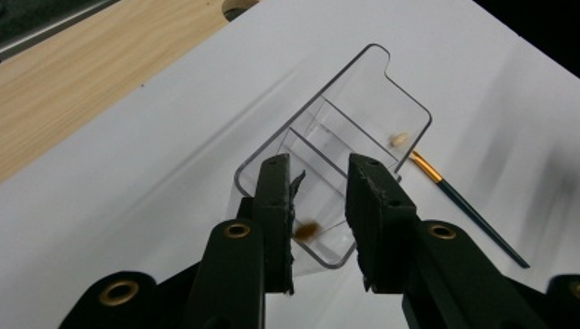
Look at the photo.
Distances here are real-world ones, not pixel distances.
What's the distance between the point at 252,176 and the point at 66,122?
Around 20.5 cm.
Is the separation between the point at 66,122 and the camera under 53 cm? Write 1 for yes and 0 for no.
1
How far is the point at 43,138 from the point at 256,46?
Around 19.3 cm.
how far is the point at 37,107 from the point at 73,258 in real life
Around 13.5 cm.
Is the point at 252,176 nearer than 11 cm to the camera or not? Write 1 for yes and 0 for no.
0
